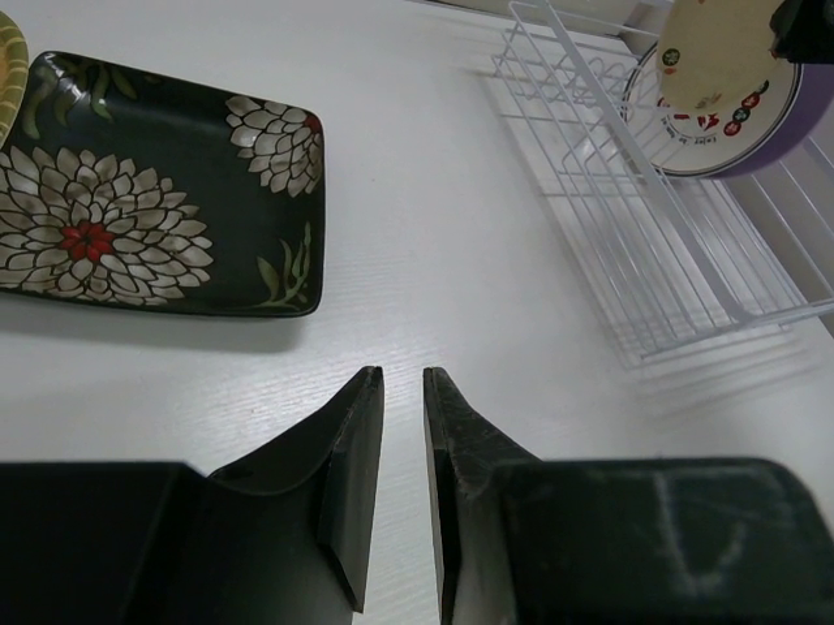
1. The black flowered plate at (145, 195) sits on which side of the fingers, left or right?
The lateral correction needed for the black flowered plate at (145, 195) is to the left.
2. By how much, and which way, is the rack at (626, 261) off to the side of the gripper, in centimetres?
The side-to-side move that centers the gripper on the rack at (626, 261) is 21.4 centimetres to the right.
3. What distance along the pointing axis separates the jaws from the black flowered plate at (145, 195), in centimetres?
The axial distance from the jaws to the black flowered plate at (145, 195) is 18.9 centimetres.
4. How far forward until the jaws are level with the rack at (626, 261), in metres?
Projected onto the approach axis, the distance from the fingertips to the rack at (626, 261) comes to 0.286 metres.
